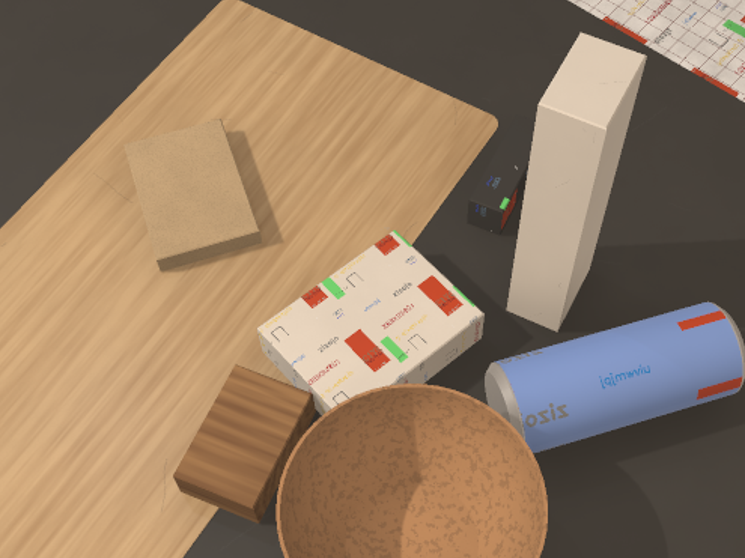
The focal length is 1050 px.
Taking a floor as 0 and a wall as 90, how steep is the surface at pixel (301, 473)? Approx. 74°
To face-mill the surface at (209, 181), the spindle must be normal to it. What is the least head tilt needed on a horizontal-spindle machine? Approx. 90°
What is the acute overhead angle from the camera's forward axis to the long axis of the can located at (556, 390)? Approx. 76°
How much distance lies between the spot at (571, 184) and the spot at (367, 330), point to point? Approx. 14.7 centimetres
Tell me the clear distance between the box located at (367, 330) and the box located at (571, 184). Approx. 2.4 centimetres
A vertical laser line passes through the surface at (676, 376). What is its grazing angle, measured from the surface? Approx. 48°
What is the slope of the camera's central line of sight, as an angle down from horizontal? Approx. 57°
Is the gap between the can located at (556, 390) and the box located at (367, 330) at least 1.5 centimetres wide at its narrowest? Yes
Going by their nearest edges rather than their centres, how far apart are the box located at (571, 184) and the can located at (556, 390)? Approx. 2.3 centimetres
